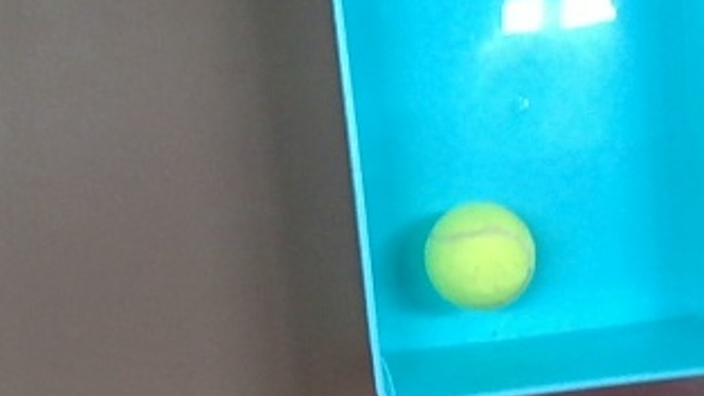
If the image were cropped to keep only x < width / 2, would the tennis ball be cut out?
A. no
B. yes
B.

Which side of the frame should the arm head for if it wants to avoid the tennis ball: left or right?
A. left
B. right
A.

